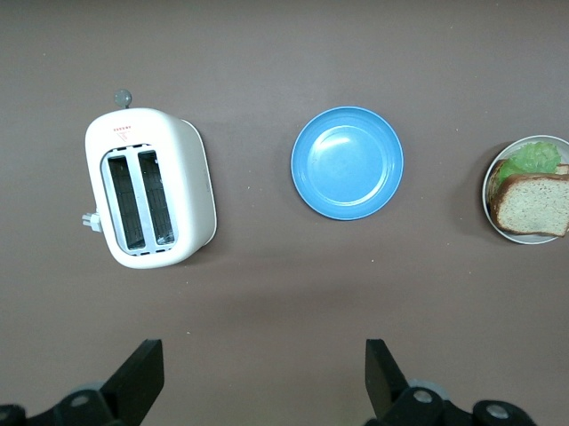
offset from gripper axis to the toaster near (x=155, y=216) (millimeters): left 177, up 34
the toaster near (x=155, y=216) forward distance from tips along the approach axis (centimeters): 32.6
